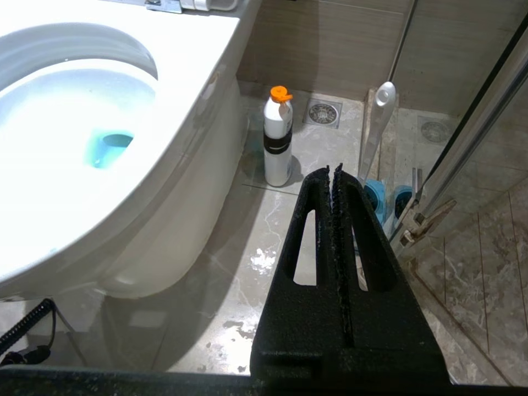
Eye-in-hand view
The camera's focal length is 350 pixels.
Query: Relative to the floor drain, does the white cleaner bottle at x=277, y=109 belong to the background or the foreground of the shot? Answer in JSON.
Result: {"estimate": "the foreground"}
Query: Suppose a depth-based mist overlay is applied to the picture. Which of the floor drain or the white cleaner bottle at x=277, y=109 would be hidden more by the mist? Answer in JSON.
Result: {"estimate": "the floor drain"}
